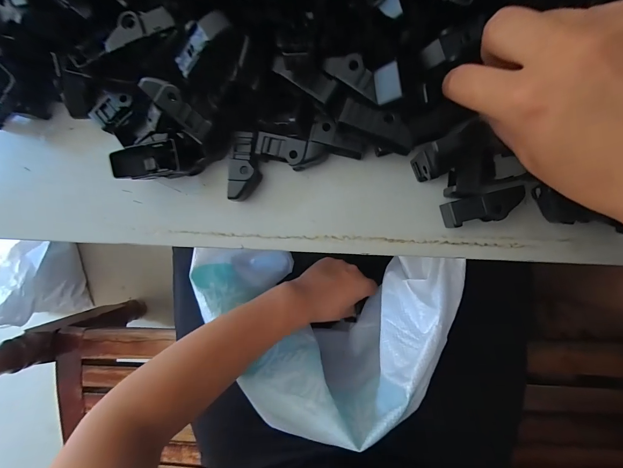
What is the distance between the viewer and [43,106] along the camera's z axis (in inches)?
9.51

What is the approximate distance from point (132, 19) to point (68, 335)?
58.5 centimetres

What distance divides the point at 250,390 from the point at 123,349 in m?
0.345

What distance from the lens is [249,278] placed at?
0.400m

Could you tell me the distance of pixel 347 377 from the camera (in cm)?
42.4

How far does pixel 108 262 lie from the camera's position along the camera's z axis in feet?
2.670

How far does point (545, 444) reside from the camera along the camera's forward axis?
1.513ft

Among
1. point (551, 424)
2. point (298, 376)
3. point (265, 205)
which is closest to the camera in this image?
point (265, 205)

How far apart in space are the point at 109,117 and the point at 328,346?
38.3 centimetres

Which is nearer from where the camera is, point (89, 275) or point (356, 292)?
point (356, 292)

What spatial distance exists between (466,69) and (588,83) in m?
0.056

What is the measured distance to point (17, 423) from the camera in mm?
526

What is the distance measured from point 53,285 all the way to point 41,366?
13.03 inches

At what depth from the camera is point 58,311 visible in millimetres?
812

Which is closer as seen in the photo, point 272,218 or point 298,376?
point 272,218

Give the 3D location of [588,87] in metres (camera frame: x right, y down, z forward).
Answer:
(0.111, -0.059, 0.124)

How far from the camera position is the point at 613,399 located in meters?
0.435

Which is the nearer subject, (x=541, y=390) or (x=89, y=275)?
(x=541, y=390)

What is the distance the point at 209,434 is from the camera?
16.49 inches

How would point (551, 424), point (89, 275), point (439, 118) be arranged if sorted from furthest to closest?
1. point (89, 275)
2. point (551, 424)
3. point (439, 118)

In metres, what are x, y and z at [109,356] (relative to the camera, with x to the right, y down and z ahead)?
(-0.345, 0.209, 0.527)

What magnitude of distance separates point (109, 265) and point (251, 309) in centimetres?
69.5

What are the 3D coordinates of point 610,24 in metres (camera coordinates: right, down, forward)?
(0.121, -0.085, 0.125)
